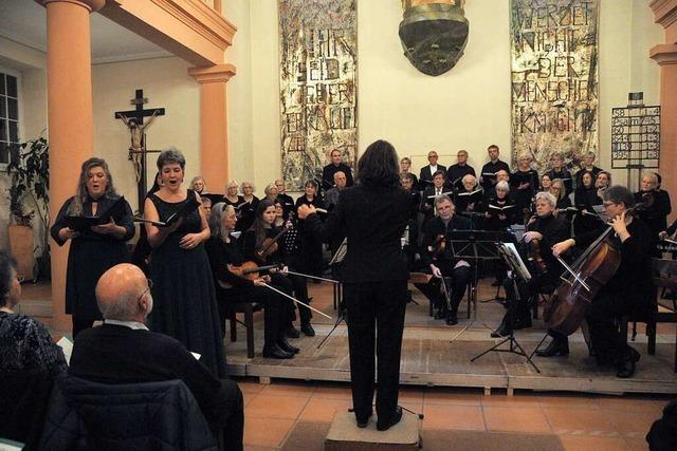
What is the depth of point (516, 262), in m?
4.30
